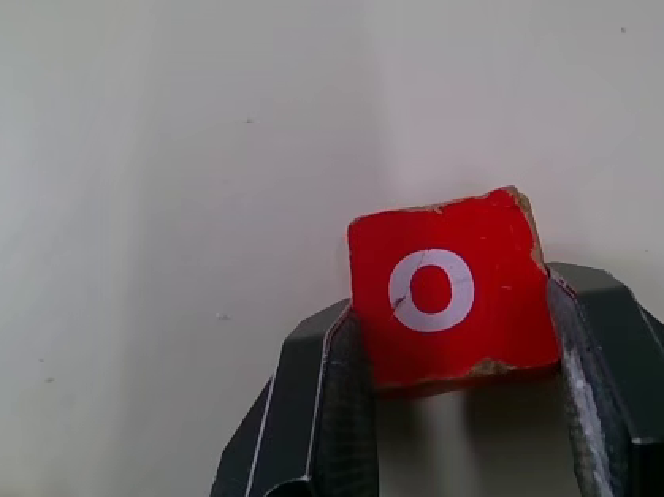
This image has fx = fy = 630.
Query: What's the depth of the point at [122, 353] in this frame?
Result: 122 millimeters or so.
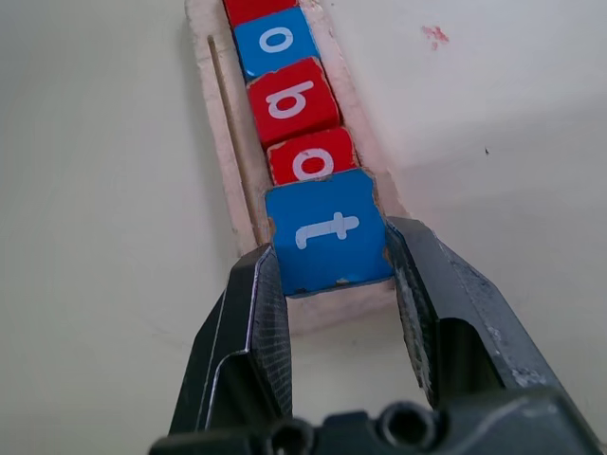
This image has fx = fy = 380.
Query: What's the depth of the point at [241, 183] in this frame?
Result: 139 millimeters or so.
